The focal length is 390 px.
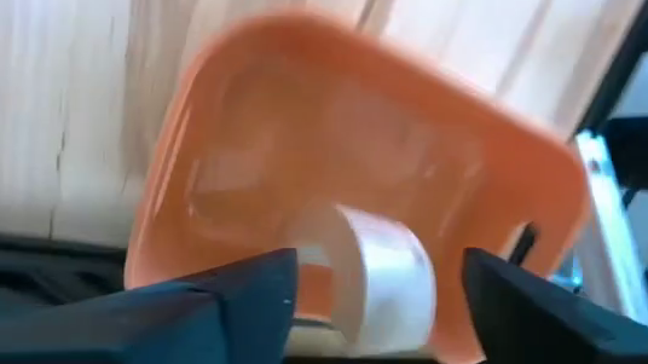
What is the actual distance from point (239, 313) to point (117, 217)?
117 millimetres

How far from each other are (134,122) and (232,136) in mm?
36

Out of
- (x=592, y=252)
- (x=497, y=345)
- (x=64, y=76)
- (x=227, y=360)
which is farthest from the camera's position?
(x=592, y=252)

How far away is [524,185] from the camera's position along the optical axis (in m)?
0.169

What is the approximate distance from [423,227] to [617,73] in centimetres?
14.0

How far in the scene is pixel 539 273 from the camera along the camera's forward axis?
0.162 metres

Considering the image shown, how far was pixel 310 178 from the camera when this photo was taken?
17.3 centimetres

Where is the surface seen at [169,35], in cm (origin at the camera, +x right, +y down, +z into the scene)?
(-5.4, -5.2, 14.3)

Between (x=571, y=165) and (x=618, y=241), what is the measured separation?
0.088 m

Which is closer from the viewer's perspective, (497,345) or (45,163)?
(497,345)

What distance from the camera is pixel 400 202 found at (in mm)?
192

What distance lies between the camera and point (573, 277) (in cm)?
20.9

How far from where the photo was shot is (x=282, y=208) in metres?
0.174

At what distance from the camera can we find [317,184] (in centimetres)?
17.5

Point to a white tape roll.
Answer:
(371, 277)

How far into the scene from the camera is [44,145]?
145 millimetres

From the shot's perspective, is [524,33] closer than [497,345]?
No

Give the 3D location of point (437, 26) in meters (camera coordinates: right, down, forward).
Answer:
(0.049, -0.067, 0.170)
